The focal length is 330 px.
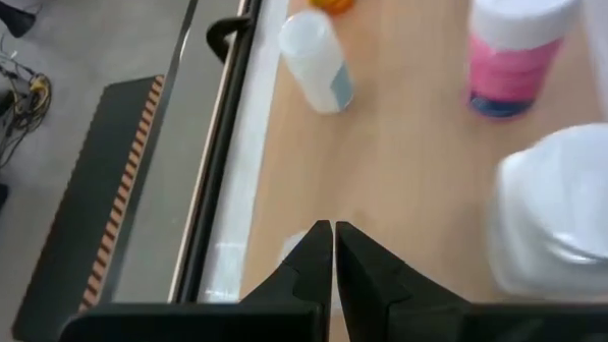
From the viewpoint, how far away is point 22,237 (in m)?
1.849

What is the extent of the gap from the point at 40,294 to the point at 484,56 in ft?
7.056

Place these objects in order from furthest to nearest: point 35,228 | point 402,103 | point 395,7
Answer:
point 35,228, point 395,7, point 402,103

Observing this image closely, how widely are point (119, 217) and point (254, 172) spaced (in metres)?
1.509

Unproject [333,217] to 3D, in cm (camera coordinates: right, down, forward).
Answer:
(1.8, 2.8, 19.8)

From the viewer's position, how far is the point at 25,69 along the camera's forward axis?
254.7 cm

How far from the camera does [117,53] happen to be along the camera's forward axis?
87.29 inches

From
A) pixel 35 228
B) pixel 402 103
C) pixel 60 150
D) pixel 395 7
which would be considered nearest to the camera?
pixel 402 103

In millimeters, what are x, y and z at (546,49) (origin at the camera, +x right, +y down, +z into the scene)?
(98, -49, 133)

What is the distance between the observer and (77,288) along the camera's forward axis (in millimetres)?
1552

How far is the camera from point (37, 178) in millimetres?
2013

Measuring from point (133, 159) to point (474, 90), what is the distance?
6.152 ft

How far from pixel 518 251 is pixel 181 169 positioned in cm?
164.3

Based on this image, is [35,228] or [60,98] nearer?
[35,228]

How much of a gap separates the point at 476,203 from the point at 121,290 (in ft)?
5.441

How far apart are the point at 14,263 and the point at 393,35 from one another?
92.76 inches

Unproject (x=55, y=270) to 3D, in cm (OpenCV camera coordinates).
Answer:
(-126.9, 50.7, 165.3)

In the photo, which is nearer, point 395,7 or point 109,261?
point 395,7

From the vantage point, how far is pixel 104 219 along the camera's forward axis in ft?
5.460

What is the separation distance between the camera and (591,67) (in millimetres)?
179

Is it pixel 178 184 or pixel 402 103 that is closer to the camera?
pixel 402 103

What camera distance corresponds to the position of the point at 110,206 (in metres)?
1.688

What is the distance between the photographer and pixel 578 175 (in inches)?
3.57
